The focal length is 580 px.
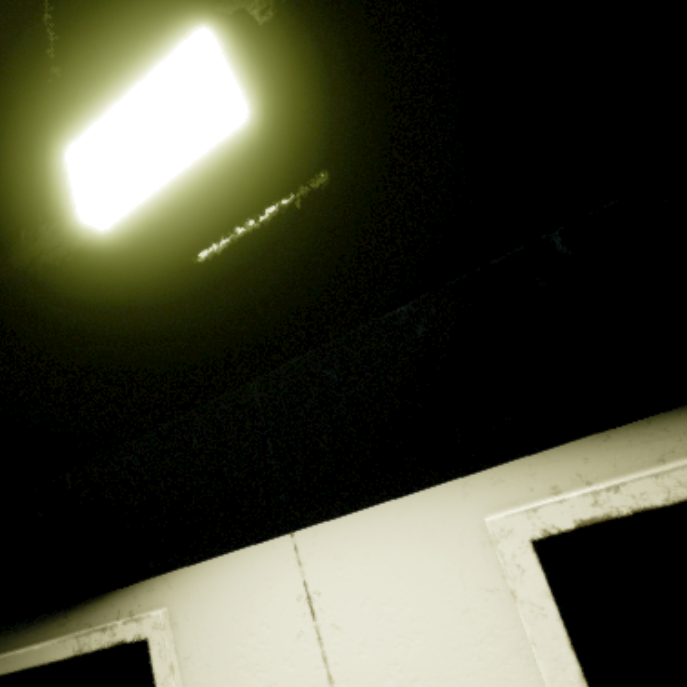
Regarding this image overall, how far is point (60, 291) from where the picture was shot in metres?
1.39

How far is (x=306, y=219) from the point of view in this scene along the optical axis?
1.07 meters

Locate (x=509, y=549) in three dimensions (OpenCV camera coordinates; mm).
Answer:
(250, 318, 908)

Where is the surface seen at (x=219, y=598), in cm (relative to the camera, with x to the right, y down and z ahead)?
(-26, 53, 116)

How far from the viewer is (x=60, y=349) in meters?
1.36

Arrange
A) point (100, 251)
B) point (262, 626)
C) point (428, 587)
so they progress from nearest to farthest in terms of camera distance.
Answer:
point (428, 587) → point (262, 626) → point (100, 251)

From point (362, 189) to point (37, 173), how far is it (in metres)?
1.01

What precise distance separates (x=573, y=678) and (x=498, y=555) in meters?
0.19

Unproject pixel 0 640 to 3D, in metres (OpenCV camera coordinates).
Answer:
(-0.94, 0.81, 1.46)

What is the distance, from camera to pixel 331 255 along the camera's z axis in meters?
1.03

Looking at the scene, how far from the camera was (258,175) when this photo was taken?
111 cm

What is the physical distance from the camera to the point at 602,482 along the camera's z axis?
88 centimetres

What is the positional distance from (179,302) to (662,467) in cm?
90

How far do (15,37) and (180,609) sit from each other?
144 centimetres

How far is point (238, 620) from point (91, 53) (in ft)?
4.68

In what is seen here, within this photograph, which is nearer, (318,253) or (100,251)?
(318,253)

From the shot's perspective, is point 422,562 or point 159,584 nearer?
point 422,562

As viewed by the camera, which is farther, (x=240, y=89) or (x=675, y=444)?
(x=240, y=89)

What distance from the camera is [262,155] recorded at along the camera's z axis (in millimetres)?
1066

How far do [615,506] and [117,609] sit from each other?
1.08 meters

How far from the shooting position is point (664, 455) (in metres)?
0.86

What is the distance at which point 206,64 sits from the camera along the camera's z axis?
3.28 feet

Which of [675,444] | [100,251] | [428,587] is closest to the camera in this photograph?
[675,444]
